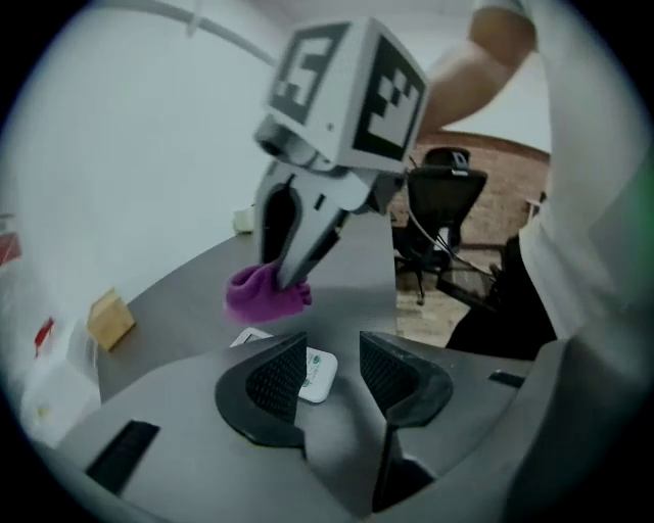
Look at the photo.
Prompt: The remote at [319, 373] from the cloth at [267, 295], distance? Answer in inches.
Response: Just about 3.5 inches.

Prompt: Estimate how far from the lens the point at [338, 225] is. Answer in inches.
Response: 4.0 inches, roughly.

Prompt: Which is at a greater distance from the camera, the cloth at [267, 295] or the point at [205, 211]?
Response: That would be the point at [205, 211].

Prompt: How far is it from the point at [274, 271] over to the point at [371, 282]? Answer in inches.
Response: Somewhere around 7.1 inches.

